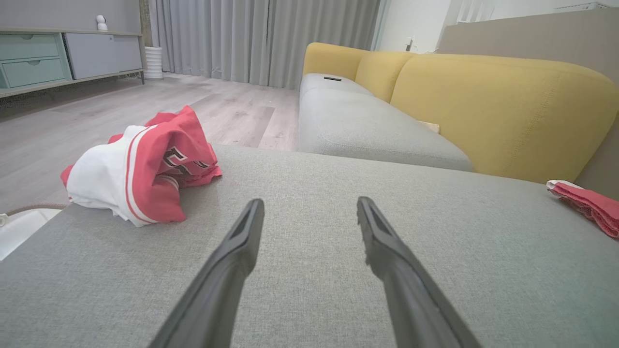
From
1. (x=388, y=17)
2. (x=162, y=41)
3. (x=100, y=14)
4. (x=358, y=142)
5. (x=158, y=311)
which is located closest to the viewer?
(x=158, y=311)

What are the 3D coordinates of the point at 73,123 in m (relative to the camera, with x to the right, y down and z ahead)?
(-1.477, -0.380, 1.412)

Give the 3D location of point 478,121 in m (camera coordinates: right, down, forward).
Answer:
(0.629, -0.235, 0.863)

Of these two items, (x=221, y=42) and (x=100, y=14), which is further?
(x=221, y=42)

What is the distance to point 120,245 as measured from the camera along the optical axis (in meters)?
0.24

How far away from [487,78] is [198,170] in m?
1.04

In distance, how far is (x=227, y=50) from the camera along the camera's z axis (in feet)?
11.37

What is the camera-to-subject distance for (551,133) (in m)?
0.67

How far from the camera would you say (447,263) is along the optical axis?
0.899ft

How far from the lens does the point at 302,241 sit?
0.28m

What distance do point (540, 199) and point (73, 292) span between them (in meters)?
0.75

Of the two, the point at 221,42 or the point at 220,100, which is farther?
the point at 221,42

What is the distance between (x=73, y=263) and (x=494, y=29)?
1.83 meters

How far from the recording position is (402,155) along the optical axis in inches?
29.79

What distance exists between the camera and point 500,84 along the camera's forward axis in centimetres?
78.4

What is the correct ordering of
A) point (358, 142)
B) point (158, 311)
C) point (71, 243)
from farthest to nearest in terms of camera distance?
point (358, 142) > point (71, 243) > point (158, 311)

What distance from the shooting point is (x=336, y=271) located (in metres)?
0.25

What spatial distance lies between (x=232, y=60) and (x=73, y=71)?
219.2 cm

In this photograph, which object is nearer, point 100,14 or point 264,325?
point 264,325

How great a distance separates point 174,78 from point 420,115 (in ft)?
10.77

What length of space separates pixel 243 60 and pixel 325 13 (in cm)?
137.5

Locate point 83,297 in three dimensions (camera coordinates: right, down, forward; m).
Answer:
(-0.196, 0.098, 0.194)

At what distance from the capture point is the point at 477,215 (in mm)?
367
